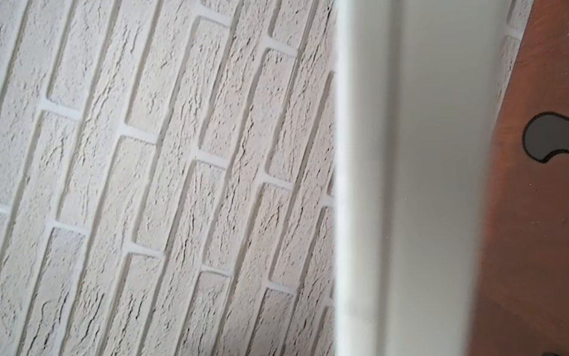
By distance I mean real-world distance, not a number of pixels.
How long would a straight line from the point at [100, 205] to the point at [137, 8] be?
approximately 247 mm
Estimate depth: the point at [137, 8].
approximately 581 mm
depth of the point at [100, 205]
approximately 607 mm
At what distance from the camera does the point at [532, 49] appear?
approximately 495 mm
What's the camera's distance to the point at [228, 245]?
approximately 604 mm
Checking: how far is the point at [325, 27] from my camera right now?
approximately 570 mm
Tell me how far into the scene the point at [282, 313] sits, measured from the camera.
approximately 608 mm
